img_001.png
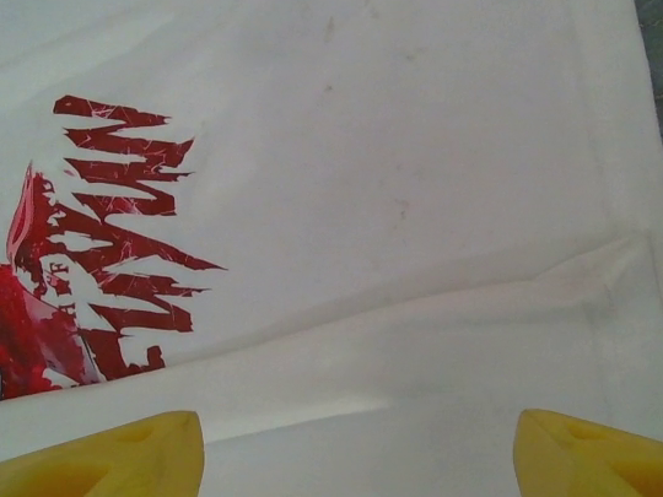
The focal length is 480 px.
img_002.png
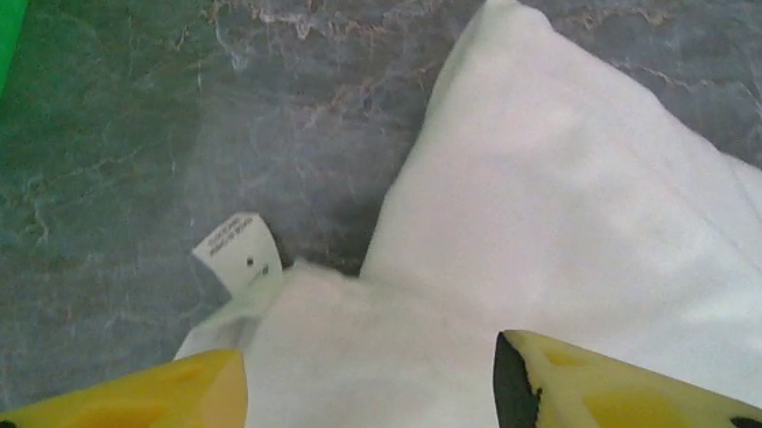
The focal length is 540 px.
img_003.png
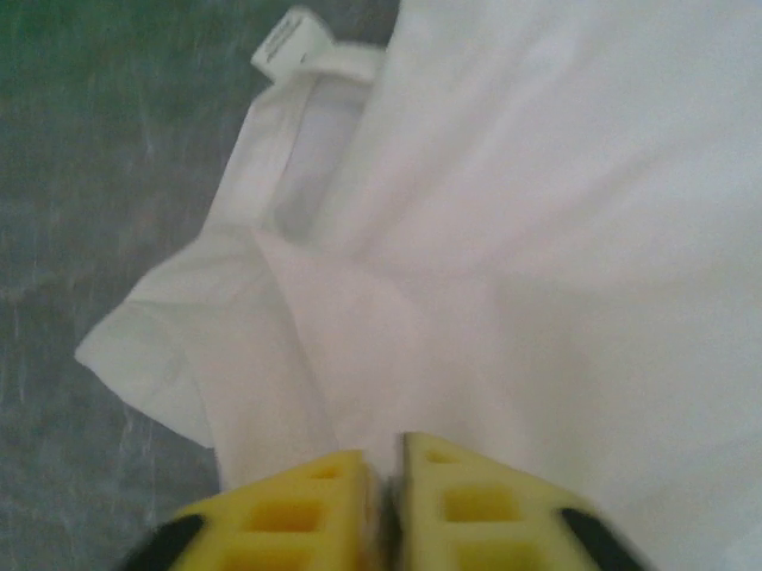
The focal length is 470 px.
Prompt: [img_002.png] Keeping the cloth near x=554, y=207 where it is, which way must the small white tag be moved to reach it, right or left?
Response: right

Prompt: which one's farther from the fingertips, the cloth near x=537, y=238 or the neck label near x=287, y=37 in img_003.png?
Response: the neck label

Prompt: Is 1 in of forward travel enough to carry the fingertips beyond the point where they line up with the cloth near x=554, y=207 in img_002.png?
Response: nope

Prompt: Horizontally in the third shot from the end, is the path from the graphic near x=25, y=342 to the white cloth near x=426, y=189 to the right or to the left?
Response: right

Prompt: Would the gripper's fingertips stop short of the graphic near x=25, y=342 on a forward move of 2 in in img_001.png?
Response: yep

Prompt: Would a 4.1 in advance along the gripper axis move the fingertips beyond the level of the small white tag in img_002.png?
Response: yep

